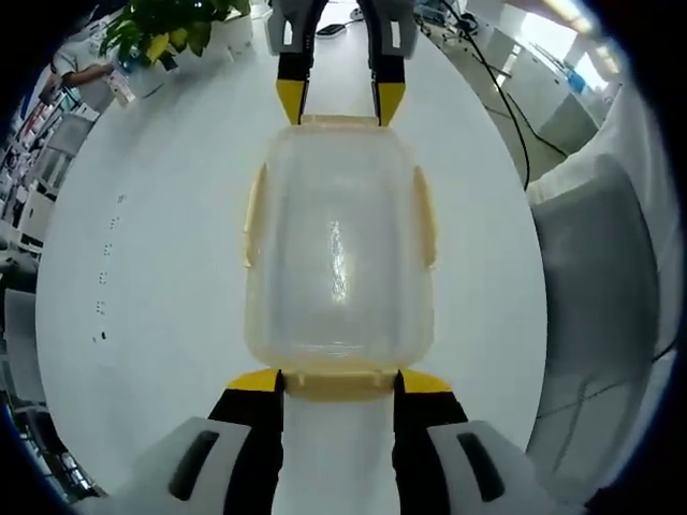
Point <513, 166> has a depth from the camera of 23 centimeters.
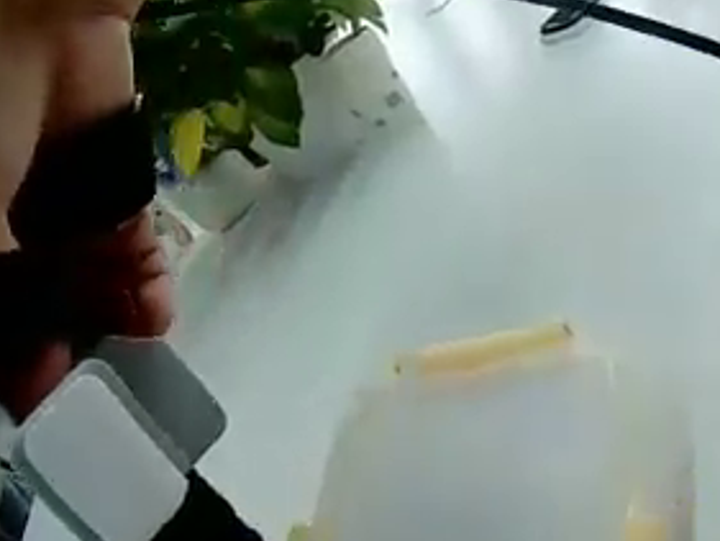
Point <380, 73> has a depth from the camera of 55 centimeters.
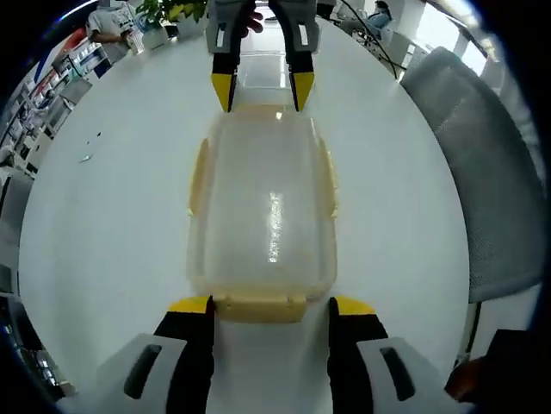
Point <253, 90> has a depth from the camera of 20 centimeters.
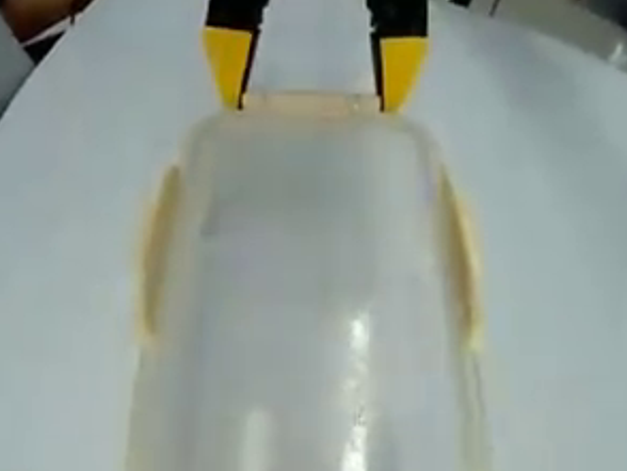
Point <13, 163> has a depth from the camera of 30 centimeters.
